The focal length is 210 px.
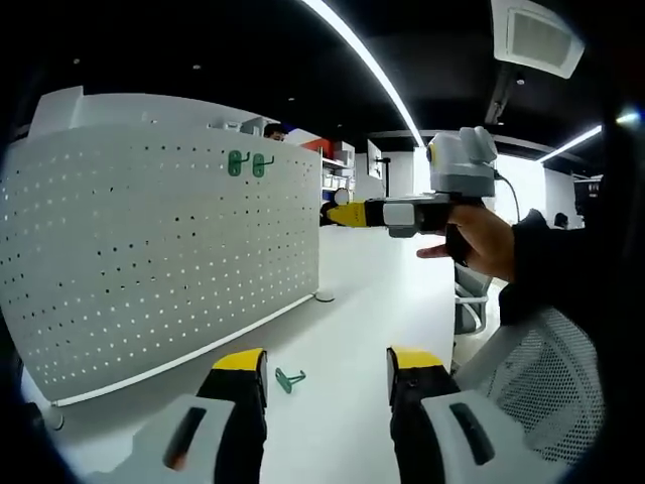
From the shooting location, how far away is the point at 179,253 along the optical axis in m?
0.261

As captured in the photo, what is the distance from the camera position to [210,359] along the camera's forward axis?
0.945 ft

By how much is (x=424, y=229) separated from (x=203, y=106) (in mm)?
3275

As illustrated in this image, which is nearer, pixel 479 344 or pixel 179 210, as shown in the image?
pixel 179 210

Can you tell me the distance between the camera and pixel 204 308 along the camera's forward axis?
30.1 centimetres

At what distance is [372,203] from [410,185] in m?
5.526

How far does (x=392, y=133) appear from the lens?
4524mm

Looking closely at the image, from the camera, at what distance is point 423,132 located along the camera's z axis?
4119 mm

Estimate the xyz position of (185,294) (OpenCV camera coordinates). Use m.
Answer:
(-0.213, 0.068, 0.273)

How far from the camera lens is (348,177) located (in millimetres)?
4706

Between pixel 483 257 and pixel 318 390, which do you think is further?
pixel 318 390

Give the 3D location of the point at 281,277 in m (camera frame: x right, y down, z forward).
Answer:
(-0.093, 0.059, 0.452)

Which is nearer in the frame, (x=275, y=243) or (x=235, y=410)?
(x=235, y=410)

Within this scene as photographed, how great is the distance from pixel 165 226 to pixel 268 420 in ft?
0.942

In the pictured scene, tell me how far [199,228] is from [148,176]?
0.372 ft

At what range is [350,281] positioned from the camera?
0.663 m

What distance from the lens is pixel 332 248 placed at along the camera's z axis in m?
1.121

